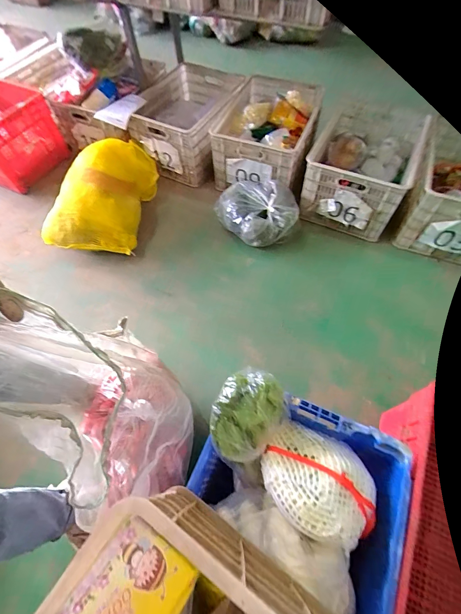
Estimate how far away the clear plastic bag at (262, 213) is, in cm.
125.3
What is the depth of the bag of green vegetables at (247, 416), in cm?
61.4
